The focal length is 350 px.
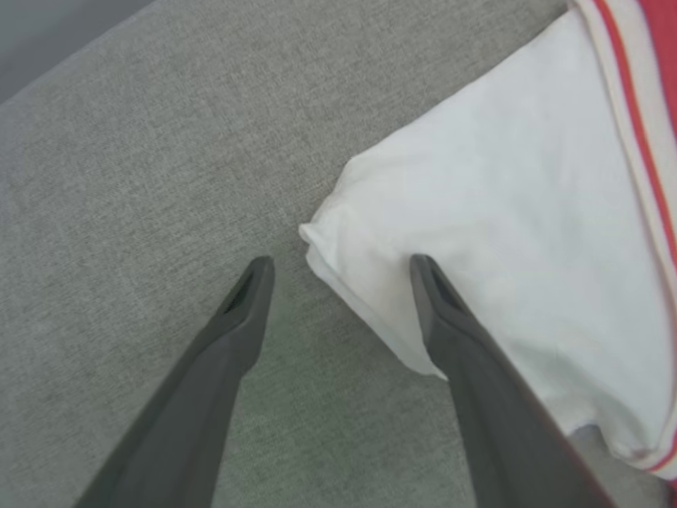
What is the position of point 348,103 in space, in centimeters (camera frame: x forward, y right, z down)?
(10.3, 0.3, -4.6)

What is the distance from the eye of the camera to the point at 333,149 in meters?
0.103

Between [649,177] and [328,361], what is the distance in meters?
0.116

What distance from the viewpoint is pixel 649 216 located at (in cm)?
10.7

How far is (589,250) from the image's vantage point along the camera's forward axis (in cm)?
11.0

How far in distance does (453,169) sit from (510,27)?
0.049 m

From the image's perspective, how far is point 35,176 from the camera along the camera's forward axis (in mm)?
103

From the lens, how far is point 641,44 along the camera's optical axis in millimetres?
104

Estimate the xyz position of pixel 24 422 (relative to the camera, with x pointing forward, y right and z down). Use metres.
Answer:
(0.106, -0.102, 0.055)

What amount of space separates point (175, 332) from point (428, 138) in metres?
0.098

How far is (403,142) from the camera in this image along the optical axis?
10.5 centimetres

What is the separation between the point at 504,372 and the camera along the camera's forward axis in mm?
69

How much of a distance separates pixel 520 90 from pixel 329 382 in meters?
0.108

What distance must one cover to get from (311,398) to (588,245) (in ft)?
0.327

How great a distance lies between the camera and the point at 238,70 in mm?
102

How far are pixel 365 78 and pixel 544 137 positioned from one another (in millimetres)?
59

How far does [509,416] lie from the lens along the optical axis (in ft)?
0.203

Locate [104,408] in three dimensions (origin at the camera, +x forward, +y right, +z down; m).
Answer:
(0.106, -0.074, 0.049)
